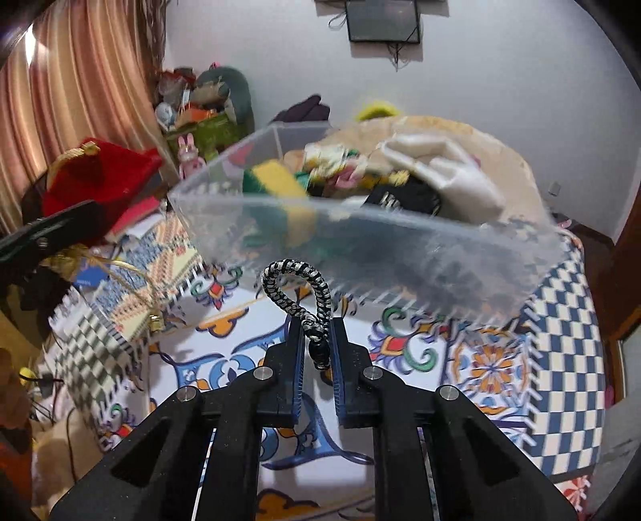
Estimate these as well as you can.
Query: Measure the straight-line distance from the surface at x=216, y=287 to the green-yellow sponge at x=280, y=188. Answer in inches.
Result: 3.8 in
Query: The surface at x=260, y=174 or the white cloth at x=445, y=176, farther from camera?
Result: The surface at x=260, y=174
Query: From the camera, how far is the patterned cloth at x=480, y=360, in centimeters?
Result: 11.8 cm
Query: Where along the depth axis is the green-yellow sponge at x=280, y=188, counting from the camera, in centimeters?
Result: 16.0 cm
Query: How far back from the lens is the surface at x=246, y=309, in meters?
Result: 0.174 m
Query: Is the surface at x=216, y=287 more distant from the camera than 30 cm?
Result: No
